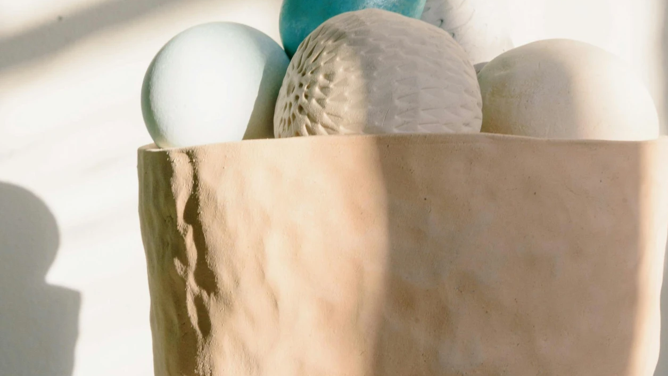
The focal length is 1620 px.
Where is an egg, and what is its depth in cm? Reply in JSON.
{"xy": [378, 79], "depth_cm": 44.8}
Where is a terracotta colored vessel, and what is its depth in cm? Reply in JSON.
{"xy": [405, 341], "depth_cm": 43.3}
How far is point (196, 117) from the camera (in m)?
0.481
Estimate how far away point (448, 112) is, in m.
0.451
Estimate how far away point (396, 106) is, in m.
0.448
